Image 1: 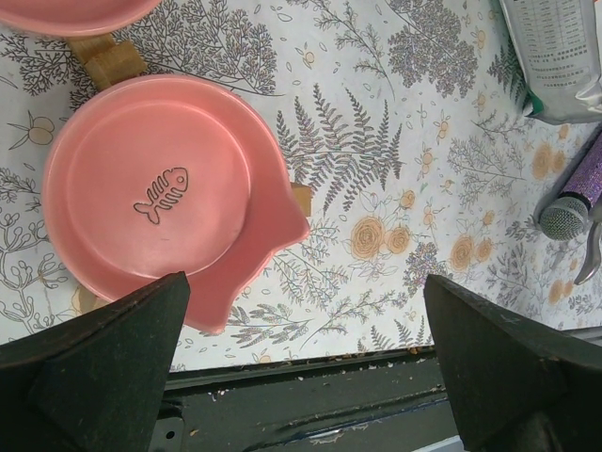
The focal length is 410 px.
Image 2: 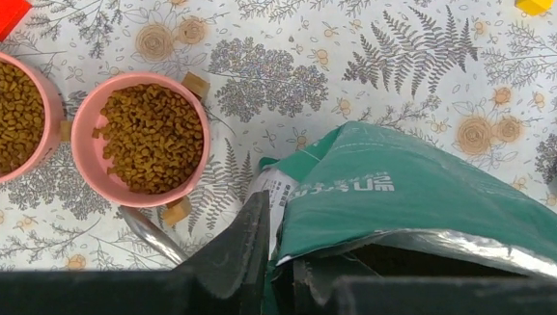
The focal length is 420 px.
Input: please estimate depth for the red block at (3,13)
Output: about 415 millimeters
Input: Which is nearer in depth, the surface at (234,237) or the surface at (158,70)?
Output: the surface at (234,237)
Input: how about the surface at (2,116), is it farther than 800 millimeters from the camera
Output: no
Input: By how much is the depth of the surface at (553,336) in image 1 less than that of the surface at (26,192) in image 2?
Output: 351 millimeters
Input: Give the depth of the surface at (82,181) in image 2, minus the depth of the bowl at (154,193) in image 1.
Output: 206 millimeters
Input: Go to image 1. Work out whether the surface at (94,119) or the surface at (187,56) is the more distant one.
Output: the surface at (187,56)
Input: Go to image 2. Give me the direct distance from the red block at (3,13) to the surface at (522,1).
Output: about 551 millimeters
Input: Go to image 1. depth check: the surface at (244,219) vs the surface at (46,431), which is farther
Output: the surface at (244,219)
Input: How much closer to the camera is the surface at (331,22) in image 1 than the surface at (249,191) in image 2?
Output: 125 millimeters
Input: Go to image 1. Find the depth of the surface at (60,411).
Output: about 75 millimeters
